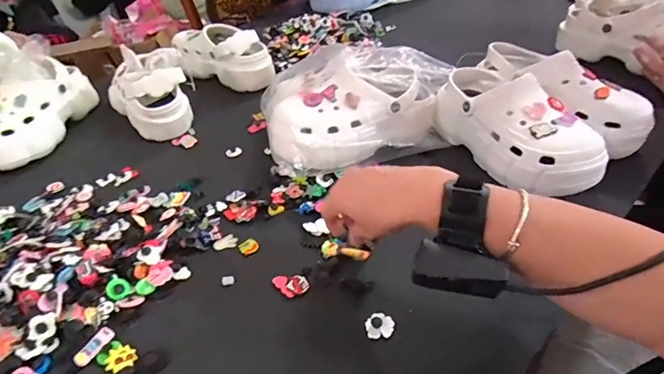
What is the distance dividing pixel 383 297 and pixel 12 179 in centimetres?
62.9

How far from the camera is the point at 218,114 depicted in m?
0.785

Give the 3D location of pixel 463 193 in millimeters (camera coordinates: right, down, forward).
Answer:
(104, 5, 342)

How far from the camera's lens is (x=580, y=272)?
0.337 meters

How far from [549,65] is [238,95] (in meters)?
0.538

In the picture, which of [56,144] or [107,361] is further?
[56,144]

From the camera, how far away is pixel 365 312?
0.475 meters

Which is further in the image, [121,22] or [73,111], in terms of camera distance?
[121,22]

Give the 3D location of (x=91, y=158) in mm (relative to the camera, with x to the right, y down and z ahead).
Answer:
(-403, -47, 717)

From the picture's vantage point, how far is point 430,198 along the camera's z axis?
0.355 m

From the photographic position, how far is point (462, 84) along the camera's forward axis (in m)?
0.668

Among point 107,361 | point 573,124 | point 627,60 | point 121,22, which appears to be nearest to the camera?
point 107,361

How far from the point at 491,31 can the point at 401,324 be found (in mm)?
1134

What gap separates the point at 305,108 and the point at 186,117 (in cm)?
26.3

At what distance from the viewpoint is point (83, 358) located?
1.408 feet

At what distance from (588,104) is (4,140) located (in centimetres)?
87.4

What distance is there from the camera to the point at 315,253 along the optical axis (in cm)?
50.8

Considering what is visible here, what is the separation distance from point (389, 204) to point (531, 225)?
0.116 meters

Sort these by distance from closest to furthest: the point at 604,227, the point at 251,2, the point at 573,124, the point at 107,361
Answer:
the point at 604,227, the point at 107,361, the point at 573,124, the point at 251,2

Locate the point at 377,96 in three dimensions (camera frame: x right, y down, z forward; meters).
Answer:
(0.064, -0.127, 0.600)

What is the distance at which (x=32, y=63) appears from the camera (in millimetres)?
742

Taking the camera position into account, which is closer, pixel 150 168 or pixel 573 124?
pixel 573 124

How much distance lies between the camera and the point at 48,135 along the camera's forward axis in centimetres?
73.5
